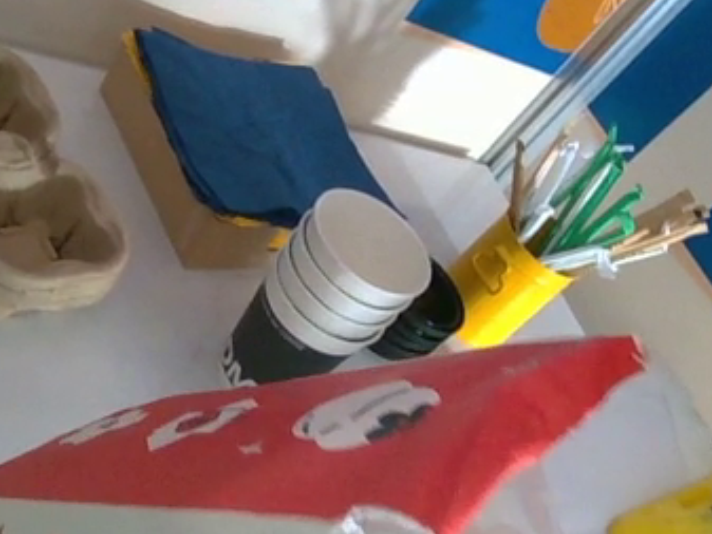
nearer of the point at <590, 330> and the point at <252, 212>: the point at <252, 212>
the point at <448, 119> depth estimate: 105 centimeters
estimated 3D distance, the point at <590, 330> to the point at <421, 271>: 54 centimeters
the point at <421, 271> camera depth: 53 centimeters
